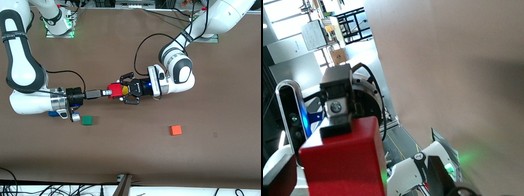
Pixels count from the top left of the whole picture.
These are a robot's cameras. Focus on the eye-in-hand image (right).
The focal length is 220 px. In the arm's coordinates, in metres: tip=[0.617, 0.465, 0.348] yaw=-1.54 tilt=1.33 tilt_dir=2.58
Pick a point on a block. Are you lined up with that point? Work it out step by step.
Block: pixel (343, 168)
Where the gripper would land if lowered straight down: (364, 160)
Gap right in the picture ≈ -0.002 m
Gap up in the picture ≈ 0.001 m
Picture right, in the arm's axes = (cos(yaw), sin(yaw)) = (cos(-1.54), sin(-1.54)) = (0.031, -1.000)
Picture up, in the arm's axes = (-sin(yaw), cos(yaw)) = (1.000, 0.031)
Move = gap right · picture right + gap up · picture up = -0.002 · (0.031, -1.000) + 0.001 · (1.000, 0.031) = (0.001, 0.002) m
Target = tip + move = (0.617, 0.465) + (0.001, 0.002) = (0.618, 0.467) m
Distance to move = √(0.001² + 0.002²) = 0.002 m
Lined up (within 0.02 m)? 0.002 < 0.02, so yes
